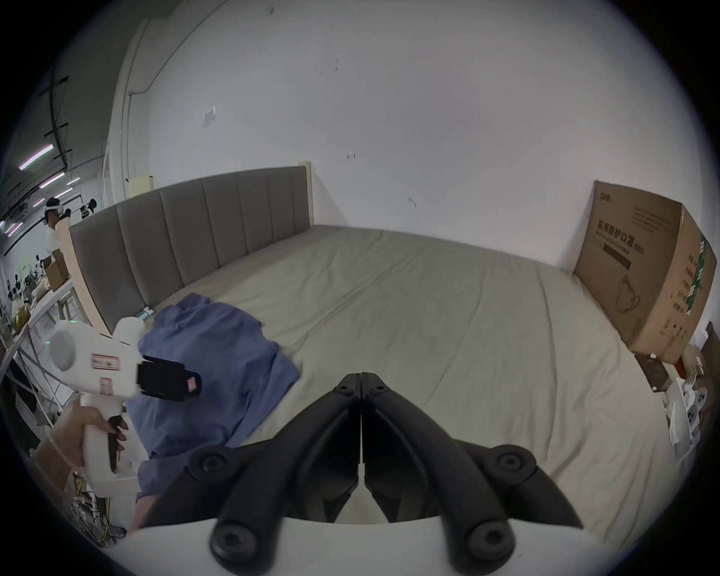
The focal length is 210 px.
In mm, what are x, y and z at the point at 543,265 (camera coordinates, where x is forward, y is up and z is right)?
(742, 107, 847)

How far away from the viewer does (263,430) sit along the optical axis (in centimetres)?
23.1

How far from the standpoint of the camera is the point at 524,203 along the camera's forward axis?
2.362 feet

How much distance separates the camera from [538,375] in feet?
0.930

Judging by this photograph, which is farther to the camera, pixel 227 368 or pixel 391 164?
pixel 391 164

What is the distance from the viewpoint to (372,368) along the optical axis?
1.099 ft

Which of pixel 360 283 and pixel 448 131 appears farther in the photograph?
pixel 448 131

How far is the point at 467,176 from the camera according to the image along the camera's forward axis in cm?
78.8

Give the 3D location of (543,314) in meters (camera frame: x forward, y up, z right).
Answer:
(0.441, -0.070, 0.503)

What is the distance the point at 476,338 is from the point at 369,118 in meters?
1.034

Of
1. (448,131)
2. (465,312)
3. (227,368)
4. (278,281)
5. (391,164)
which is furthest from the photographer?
(391,164)

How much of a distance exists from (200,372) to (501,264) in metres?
0.972

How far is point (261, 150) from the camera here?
44.02 inches

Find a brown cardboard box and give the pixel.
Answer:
[647,273]

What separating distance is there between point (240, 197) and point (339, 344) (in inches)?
27.86

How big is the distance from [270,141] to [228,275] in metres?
0.991

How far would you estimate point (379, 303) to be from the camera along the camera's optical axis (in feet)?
1.621

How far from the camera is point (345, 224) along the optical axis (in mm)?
1159
